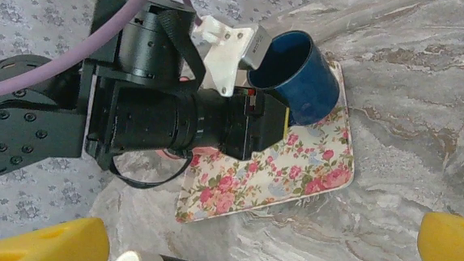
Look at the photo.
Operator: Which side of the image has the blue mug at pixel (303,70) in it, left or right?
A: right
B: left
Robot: A
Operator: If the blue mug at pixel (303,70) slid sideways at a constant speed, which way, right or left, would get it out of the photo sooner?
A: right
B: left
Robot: A
